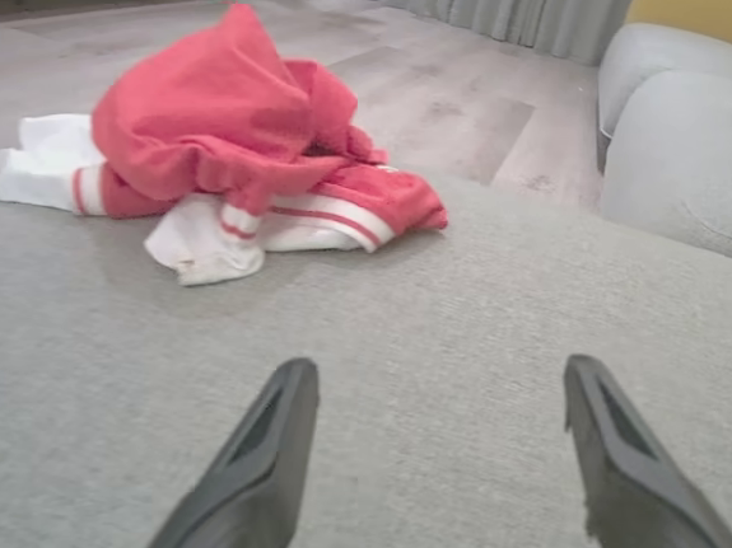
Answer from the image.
front-most of pixel 74,506, the garment at 224,148: pixel 74,506
front-most of pixel 535,417, pixel 237,313: pixel 535,417
front-most of pixel 554,174, pixel 450,534: pixel 450,534
